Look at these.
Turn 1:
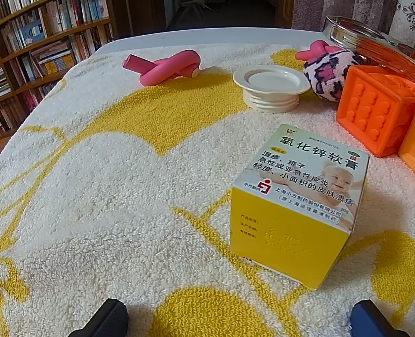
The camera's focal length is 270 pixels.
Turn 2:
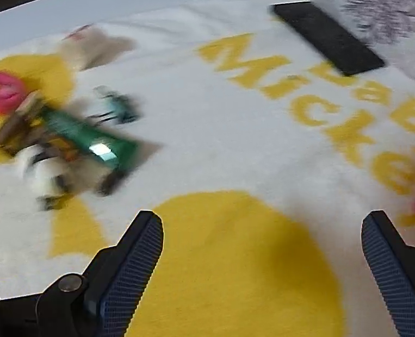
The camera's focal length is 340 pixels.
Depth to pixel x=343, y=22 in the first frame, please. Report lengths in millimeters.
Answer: 187
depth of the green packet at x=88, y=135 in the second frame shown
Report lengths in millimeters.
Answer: 250
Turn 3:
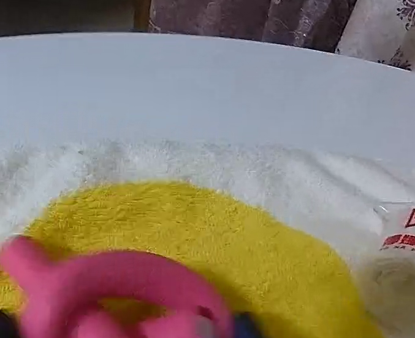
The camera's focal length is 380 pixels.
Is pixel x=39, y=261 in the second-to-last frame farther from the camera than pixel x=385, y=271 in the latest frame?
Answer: yes
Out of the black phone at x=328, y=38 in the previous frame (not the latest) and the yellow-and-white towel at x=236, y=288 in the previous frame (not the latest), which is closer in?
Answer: yellow-and-white towel
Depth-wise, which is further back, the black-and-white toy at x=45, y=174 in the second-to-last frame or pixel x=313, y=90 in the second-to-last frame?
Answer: pixel x=313, y=90 in the second-to-last frame
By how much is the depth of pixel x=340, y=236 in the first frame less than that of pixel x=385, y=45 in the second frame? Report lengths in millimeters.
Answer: 280
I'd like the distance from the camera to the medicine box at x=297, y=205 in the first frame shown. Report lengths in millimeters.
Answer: 85
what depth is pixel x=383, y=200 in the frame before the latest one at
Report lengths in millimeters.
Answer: 236
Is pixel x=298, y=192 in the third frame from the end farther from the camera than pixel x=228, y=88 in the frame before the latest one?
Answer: no
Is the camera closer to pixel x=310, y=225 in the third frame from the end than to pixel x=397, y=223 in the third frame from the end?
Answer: yes
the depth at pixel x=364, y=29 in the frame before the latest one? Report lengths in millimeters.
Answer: 377
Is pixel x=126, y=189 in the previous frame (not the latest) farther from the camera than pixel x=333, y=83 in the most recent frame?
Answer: no
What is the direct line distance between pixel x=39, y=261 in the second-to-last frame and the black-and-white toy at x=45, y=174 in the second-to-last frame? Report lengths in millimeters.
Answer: 59
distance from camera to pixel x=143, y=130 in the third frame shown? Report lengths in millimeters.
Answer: 192
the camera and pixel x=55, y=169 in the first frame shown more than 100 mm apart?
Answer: yes
